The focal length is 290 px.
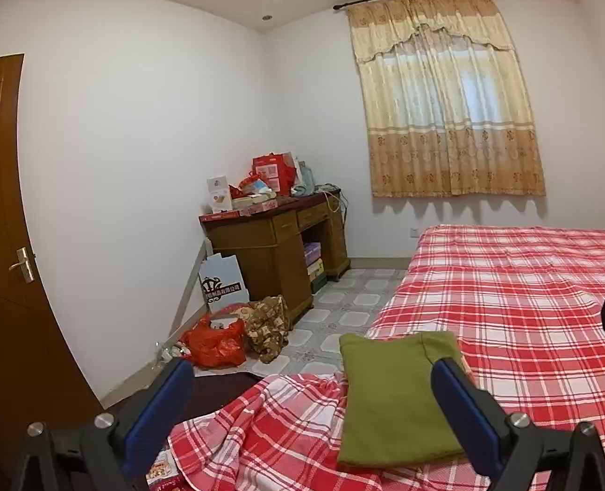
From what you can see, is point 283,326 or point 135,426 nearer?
point 135,426

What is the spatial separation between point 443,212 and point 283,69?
2.05 m

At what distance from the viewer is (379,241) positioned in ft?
8.30

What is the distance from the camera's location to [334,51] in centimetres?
224.4

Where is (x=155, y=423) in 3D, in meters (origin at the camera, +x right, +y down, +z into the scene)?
(-0.050, 0.057, 0.072)

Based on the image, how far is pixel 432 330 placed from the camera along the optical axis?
1.724 ft

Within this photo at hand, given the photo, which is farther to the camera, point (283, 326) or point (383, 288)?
point (383, 288)

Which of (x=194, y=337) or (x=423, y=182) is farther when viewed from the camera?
(x=423, y=182)

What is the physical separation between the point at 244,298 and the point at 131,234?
32.76 inches

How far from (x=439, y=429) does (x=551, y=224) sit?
2472 mm

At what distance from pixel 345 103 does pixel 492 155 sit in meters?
1.34

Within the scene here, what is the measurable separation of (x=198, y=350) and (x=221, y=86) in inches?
76.20

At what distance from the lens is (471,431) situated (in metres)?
0.07

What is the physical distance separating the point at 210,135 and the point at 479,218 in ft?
7.27

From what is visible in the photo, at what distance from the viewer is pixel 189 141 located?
1721mm

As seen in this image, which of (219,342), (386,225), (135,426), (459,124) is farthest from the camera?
(386,225)

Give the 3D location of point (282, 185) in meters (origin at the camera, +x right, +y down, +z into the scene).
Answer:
(-0.162, -0.489, 2.268)

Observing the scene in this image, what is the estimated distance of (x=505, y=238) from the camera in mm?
1076

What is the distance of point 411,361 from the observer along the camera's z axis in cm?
40.4

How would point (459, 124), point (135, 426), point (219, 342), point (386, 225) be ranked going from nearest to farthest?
1. point (135, 426)
2. point (219, 342)
3. point (459, 124)
4. point (386, 225)

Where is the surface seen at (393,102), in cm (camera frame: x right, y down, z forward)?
(75.7, -123.8, 213.8)

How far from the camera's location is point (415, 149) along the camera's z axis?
2.15 metres

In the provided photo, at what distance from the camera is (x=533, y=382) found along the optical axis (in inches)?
11.90
